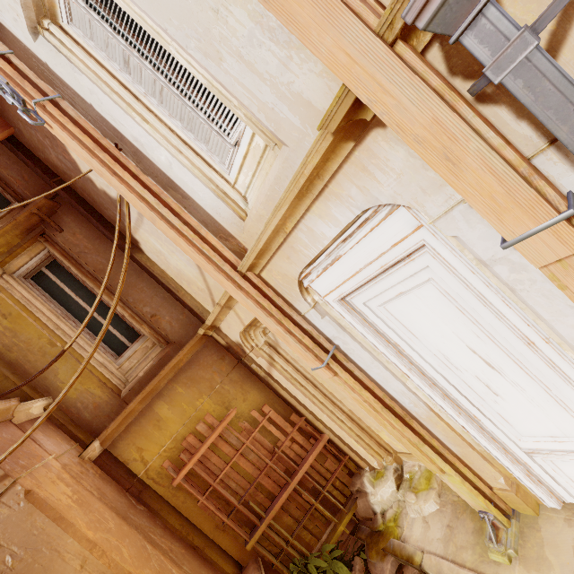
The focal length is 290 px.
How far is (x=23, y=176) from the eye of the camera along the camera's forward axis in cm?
543

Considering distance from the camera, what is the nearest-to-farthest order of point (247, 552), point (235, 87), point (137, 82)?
point (235, 87), point (137, 82), point (247, 552)

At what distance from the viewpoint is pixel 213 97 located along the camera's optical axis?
3029mm

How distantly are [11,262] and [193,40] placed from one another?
551cm

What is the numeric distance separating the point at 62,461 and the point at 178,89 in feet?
16.6

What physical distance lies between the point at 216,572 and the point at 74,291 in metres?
5.52

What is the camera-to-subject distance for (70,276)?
225 inches

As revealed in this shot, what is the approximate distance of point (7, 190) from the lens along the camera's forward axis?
5.45 metres

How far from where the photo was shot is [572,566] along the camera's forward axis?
114 inches

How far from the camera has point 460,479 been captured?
11.3 ft

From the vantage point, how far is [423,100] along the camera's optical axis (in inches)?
52.0

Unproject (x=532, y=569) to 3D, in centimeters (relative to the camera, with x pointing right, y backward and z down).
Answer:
(265, -310, 305)

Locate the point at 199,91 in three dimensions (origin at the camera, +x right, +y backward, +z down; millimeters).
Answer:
(-938, -3078, -2102)

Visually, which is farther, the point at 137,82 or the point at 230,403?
the point at 230,403

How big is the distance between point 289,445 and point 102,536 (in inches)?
117

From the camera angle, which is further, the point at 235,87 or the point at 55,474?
the point at 55,474

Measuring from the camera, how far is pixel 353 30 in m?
1.30

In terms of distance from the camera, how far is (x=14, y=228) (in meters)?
5.02

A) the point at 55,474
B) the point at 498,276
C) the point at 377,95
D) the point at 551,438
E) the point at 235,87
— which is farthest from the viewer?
the point at 55,474

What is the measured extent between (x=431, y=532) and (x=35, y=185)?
29.2 feet

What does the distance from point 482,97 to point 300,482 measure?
6.02 m

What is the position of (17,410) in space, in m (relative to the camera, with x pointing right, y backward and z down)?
(-3.75, -3.99, 1.71)

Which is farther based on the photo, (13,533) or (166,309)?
(166,309)
